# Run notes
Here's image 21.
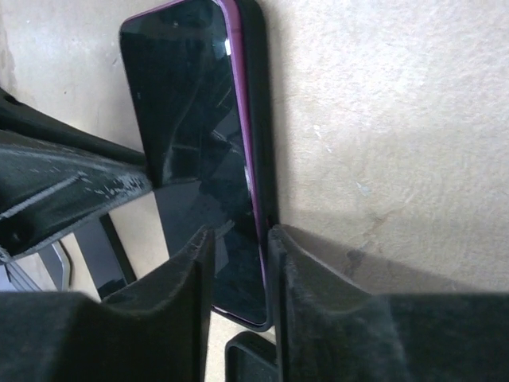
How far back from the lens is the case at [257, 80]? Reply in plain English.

About 131mm from the camera.

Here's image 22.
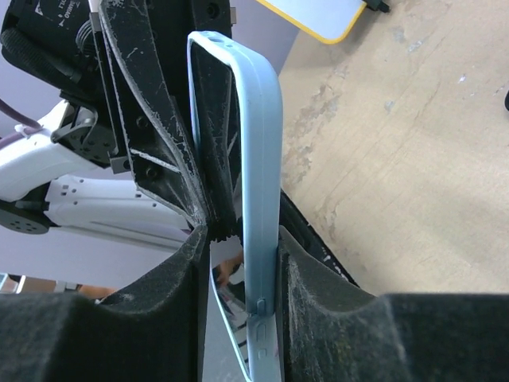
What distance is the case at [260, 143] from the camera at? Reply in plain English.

Approximately 93mm.

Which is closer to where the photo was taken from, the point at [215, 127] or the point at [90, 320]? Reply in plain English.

It looks like the point at [90, 320] is nearer.

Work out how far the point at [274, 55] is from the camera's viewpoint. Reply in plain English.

700mm, roughly.

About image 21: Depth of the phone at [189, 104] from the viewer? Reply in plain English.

Depth: 145mm.

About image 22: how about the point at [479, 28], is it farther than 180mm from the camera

Yes

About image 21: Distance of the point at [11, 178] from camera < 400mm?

Yes

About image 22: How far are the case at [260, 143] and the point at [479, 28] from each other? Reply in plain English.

Approximately 339mm.

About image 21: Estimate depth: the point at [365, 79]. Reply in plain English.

The point at [365, 79] sits about 113mm away.

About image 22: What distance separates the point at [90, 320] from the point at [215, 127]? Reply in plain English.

About 136mm, straight-line.

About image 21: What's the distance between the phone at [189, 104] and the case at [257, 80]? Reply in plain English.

Just about 32mm.

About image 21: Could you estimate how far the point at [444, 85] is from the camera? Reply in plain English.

It's roughly 99mm from the lens.

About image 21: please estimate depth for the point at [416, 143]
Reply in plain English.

Approximately 107mm.

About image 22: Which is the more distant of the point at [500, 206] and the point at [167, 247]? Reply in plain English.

My answer is the point at [167, 247].

